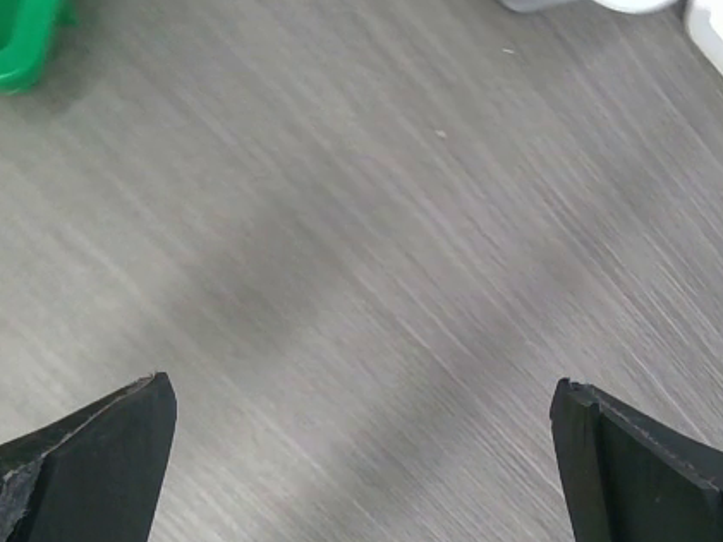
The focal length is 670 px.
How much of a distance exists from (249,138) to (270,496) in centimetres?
17.9

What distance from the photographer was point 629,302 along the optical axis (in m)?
0.391

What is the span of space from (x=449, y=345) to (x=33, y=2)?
0.242m

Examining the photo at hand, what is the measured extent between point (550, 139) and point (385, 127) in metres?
0.098

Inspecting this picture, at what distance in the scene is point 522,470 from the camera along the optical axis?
14.42 inches

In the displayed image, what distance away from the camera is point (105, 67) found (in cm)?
32.3

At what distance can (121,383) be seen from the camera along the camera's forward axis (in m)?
0.315

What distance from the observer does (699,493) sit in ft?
0.277

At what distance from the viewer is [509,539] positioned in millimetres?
361

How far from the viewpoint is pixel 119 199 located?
32.1 cm

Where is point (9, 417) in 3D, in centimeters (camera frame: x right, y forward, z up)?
(-15.9, 30.2, -6.6)

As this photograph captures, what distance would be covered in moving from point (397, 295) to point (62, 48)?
7.79 inches

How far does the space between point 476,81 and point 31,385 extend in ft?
0.895

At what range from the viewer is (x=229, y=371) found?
0.329 metres

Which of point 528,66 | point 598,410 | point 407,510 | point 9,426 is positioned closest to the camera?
point 598,410

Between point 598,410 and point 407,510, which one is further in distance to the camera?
point 407,510

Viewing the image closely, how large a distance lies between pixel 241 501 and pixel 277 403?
51 mm

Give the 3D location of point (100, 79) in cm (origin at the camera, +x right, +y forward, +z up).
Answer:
(-12.2, 32.3, 8.9)

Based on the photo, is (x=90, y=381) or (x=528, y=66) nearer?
(x=90, y=381)

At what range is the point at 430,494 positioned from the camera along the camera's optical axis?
1.152 ft

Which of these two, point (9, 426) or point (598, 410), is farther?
point (9, 426)

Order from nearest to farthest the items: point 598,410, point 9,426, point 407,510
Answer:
point 598,410
point 9,426
point 407,510

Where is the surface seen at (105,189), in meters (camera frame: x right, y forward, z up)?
(-0.119, 0.319, 0.038)
